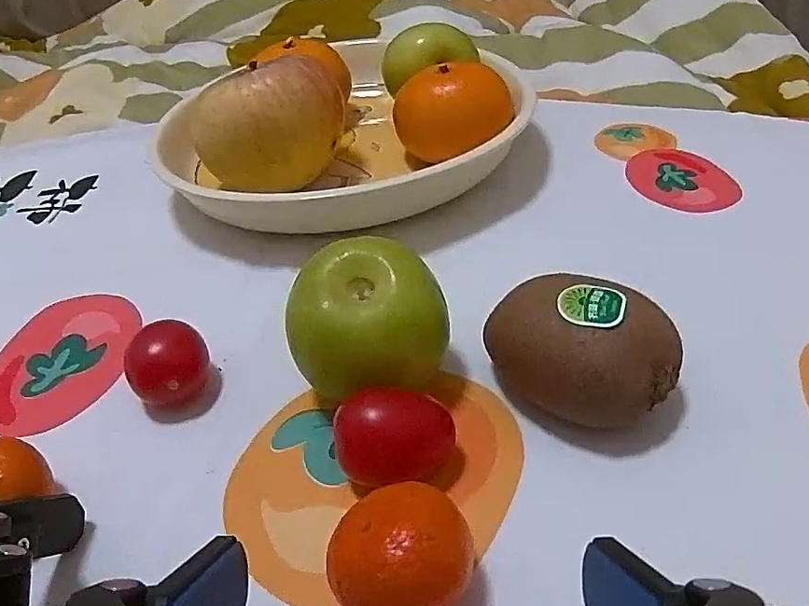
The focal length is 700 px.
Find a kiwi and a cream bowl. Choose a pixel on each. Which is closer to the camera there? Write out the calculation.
Kiwi: pixel (583, 350), depth: about 19.7 cm
Cream bowl: pixel (305, 208), depth: about 27.1 cm
Comparison: 19.7 < 27.1
Answer: kiwi
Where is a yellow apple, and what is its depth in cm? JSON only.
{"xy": [268, 122], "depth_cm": 28.1}
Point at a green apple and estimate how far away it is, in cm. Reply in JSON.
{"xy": [366, 314], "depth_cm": 20.5}
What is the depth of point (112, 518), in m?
0.210
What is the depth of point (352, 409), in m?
0.203
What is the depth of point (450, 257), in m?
0.288
